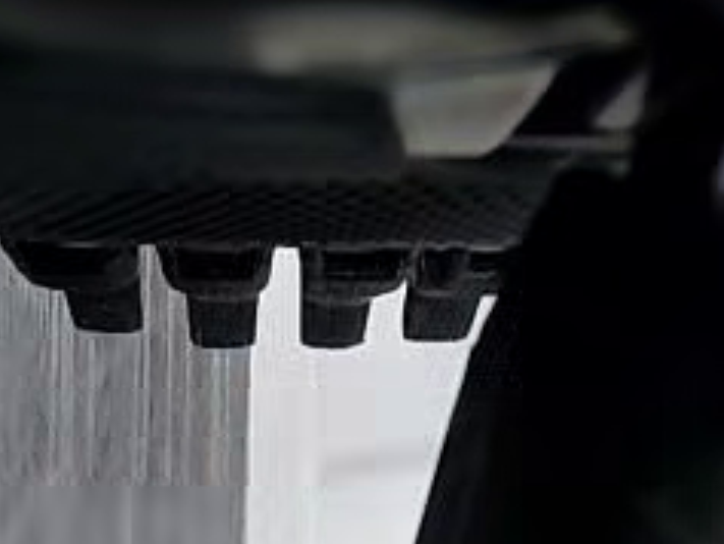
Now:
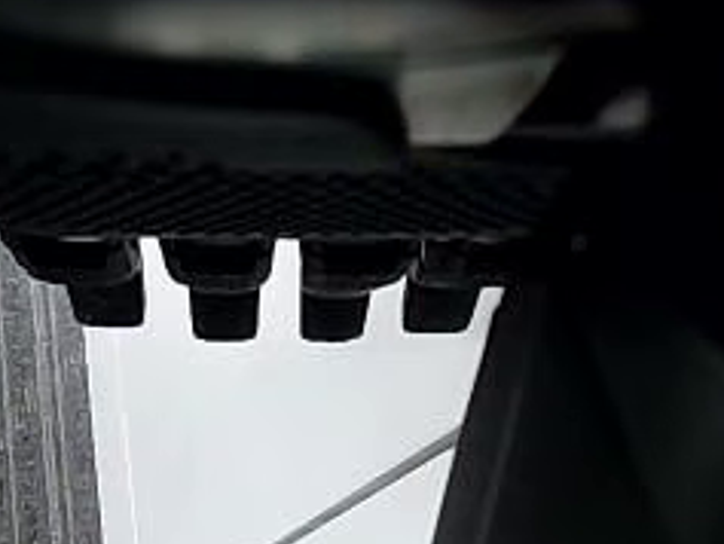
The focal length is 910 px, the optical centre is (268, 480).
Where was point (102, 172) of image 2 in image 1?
on the gripper
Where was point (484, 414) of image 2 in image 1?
on the gripper
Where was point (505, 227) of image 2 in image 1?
on the gripper
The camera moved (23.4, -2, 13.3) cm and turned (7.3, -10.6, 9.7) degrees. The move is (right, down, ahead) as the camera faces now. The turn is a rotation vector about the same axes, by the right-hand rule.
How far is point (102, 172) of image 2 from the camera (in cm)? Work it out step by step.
In image 1: it moves with the camera, so can't triangulate
Depth ~ 6.0 cm
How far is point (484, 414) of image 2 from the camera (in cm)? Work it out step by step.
In image 1: it moves with the camera, so can't triangulate
Depth ~ 5.8 cm
